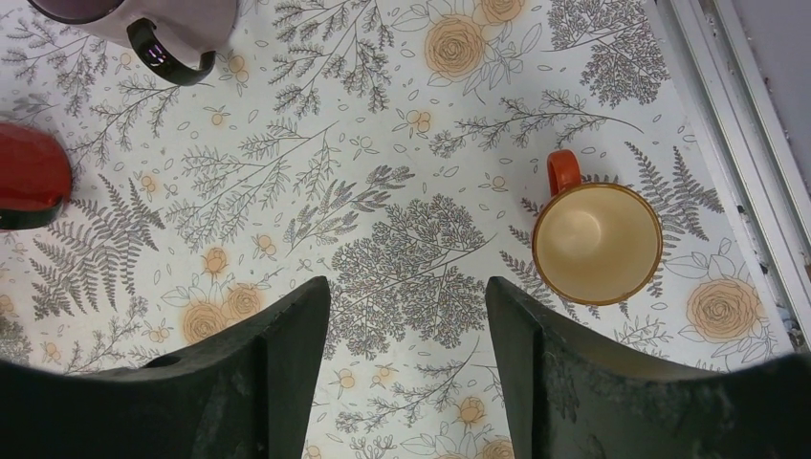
Which direction would be a mistaken instruction for sliding from the salmon-pink mug at (x=598, y=243) over to the pink mug at (x=153, y=26) in this image, left or right? Right.
To remove the pink mug at (x=153, y=26) from the shot by discarding one half, right or left, which half goes? Left.
Cropping slivers off the image's upper edge, which object is lost sooner, the salmon-pink mug at (x=598, y=243) or the pink mug at (x=153, y=26)? The pink mug.
Cropping slivers off the image's upper edge, which object is lost sooner, the pink mug at (x=153, y=26) or the salmon-pink mug at (x=598, y=243)? The pink mug.
If someone said the camera shows the salmon-pink mug at (x=598, y=243) on the gripper's right, would you disagree or agree? Agree.
